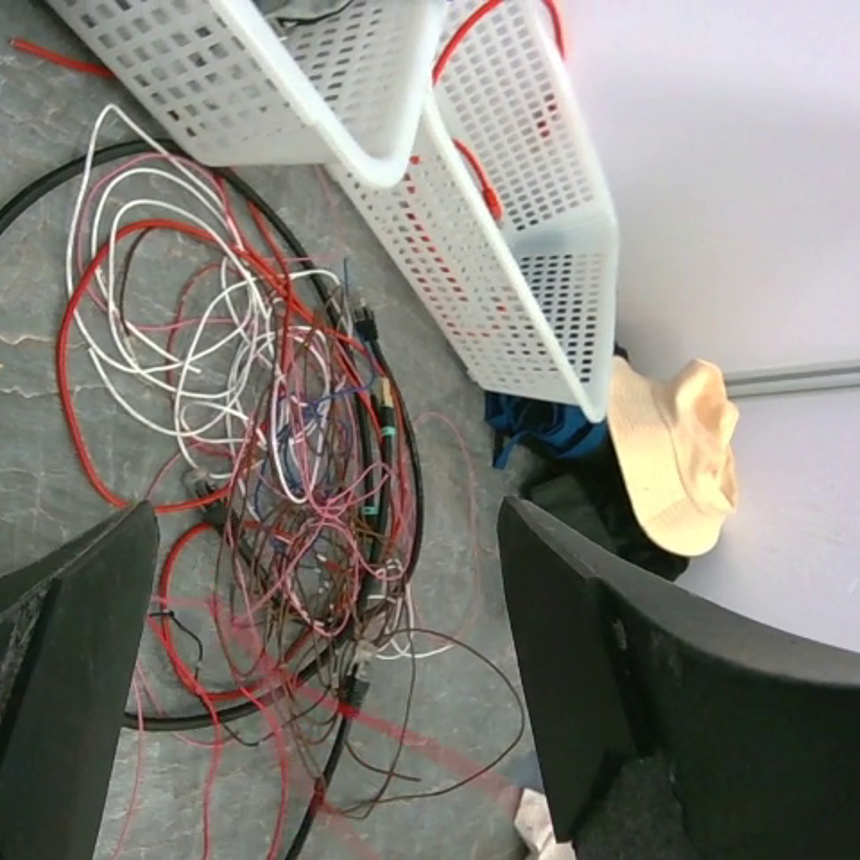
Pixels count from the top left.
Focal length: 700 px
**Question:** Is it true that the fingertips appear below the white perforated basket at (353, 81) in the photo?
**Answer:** yes

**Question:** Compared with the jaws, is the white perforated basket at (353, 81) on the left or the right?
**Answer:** right

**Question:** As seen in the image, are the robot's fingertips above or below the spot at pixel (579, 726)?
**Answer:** above

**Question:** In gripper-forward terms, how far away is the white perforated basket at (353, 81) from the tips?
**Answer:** 29.1 centimetres

